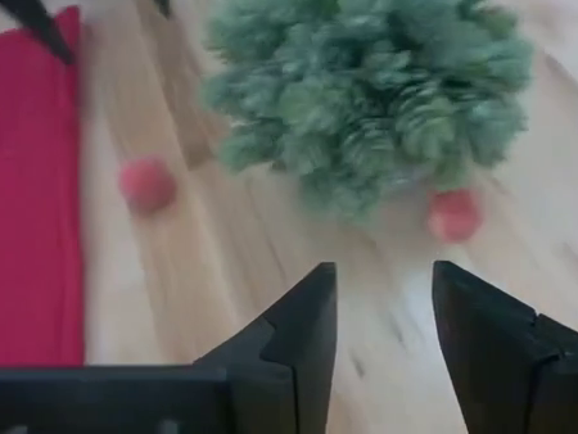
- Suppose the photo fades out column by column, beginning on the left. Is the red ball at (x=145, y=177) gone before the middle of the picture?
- yes
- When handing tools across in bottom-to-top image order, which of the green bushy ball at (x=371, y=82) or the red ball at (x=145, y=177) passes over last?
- the green bushy ball
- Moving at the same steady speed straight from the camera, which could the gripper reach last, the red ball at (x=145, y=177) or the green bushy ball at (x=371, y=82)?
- the red ball
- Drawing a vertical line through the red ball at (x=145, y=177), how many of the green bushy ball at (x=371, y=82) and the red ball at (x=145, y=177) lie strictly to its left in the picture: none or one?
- none
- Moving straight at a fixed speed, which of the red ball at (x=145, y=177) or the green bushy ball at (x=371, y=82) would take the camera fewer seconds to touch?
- the green bushy ball
